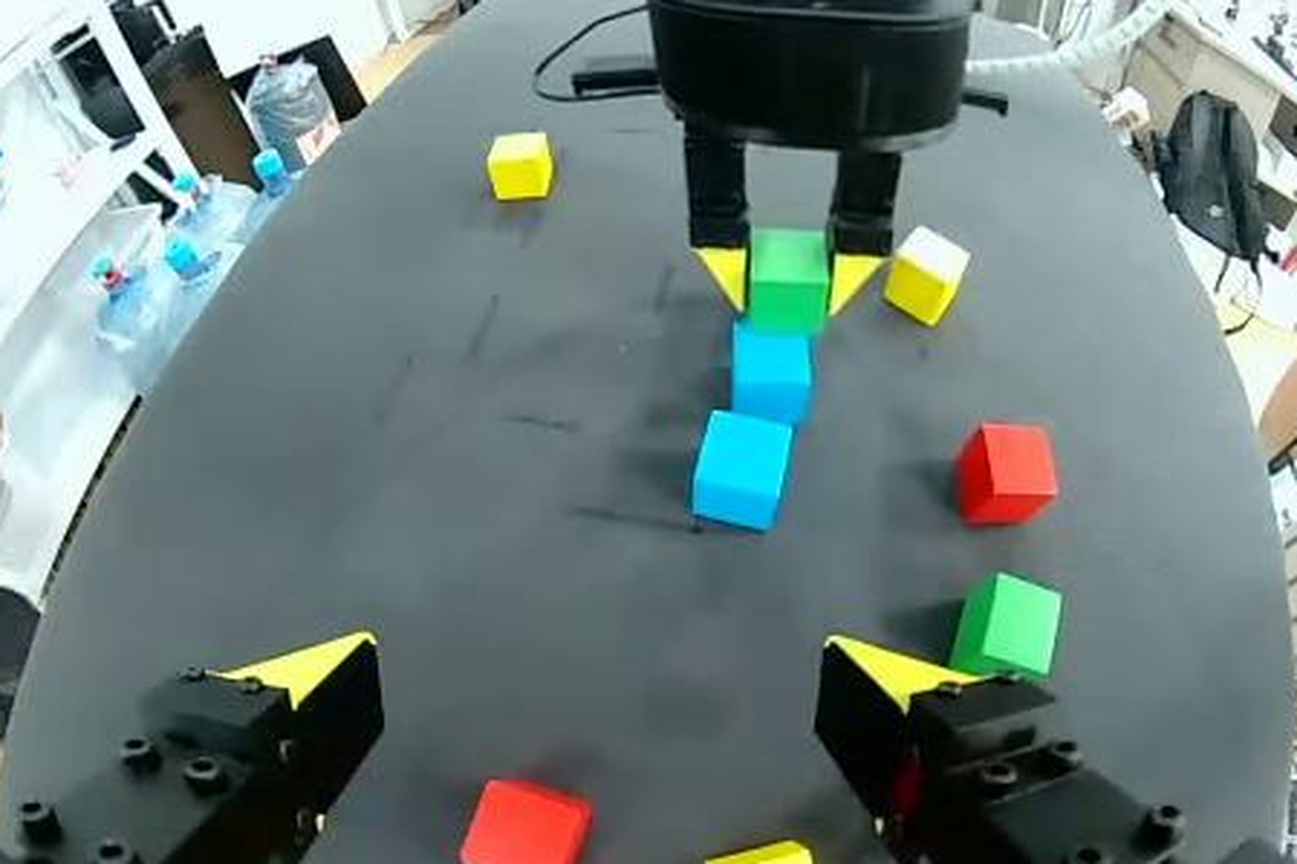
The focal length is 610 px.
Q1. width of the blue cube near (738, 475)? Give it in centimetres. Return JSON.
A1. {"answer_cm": 3.1}

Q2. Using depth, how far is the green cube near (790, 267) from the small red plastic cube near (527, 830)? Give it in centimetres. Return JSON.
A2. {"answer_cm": 20.9}

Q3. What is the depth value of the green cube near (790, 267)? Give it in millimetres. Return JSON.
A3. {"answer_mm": 213}

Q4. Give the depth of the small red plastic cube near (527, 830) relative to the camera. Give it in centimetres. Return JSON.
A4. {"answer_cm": 14.8}

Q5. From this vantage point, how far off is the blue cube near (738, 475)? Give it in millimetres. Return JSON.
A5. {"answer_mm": 203}

